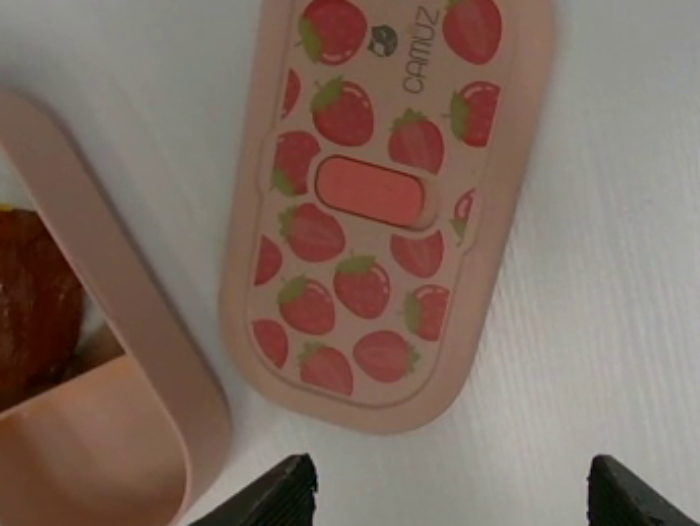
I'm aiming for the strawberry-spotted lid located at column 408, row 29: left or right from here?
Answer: Should be left.
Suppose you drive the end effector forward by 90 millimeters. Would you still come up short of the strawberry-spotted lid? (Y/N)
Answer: Y
